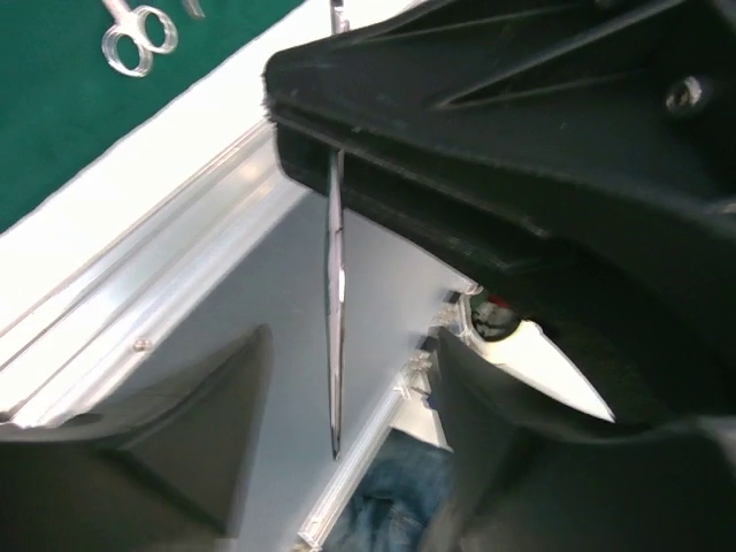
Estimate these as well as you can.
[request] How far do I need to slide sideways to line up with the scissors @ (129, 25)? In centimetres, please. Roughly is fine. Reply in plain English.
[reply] Measured left/right from the fingertips, the scissors @ (129, 25) sits 15 centimeters left.
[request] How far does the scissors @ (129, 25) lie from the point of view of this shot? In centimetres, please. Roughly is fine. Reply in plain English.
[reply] Along the camera's viewing axis, the scissors @ (129, 25) is 29 centimeters out.
